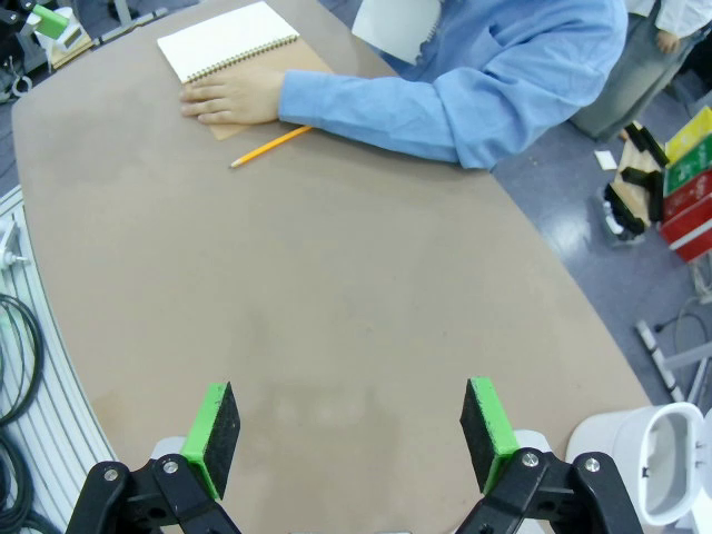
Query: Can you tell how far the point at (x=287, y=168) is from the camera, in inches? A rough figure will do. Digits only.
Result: 20
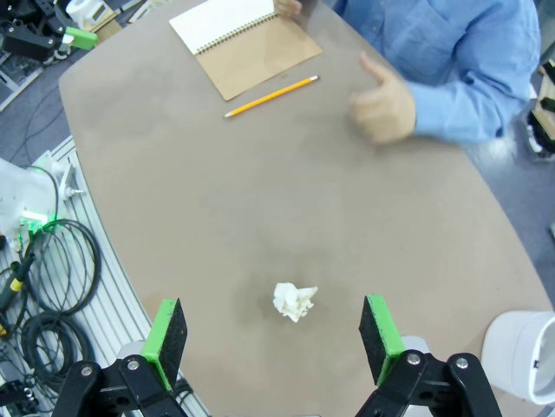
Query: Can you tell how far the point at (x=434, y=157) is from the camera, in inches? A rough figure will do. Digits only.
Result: 19
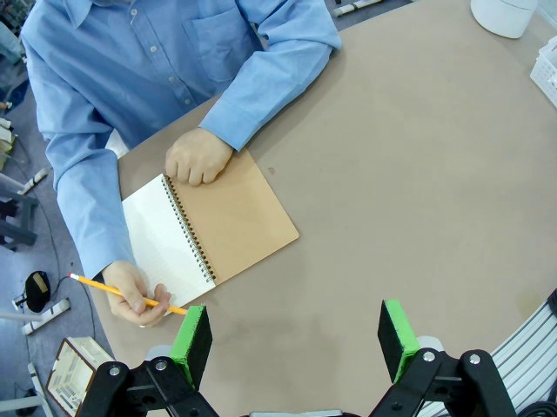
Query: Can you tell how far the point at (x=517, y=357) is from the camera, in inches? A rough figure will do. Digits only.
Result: 13
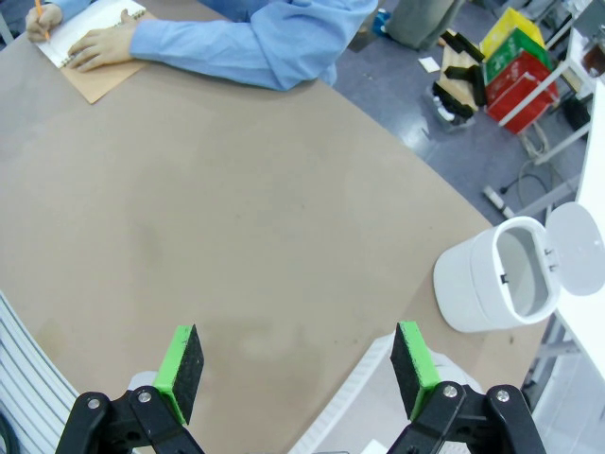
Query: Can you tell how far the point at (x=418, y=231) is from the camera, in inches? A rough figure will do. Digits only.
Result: 20
